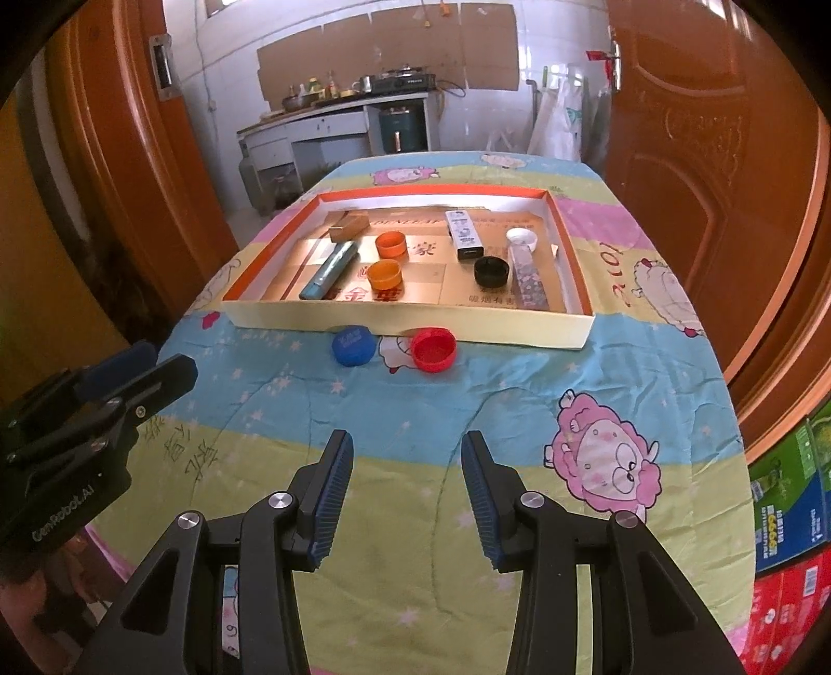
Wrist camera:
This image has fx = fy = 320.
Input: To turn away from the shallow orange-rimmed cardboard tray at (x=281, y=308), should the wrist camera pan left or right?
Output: right
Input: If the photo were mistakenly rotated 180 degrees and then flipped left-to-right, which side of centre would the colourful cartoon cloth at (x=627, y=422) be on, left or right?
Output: right
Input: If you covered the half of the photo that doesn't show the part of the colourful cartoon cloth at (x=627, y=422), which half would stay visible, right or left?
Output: right
